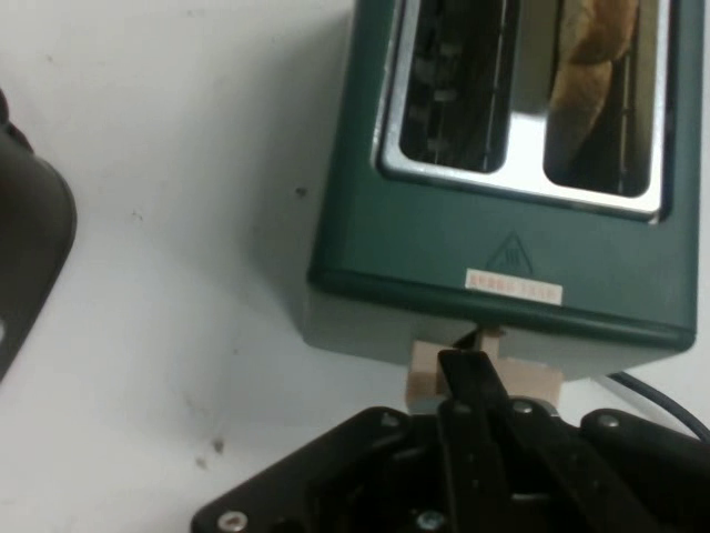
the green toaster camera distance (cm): 22.2
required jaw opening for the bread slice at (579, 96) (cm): 1.5
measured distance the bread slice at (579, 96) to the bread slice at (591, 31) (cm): 2.2
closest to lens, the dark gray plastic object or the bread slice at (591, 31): bread slice
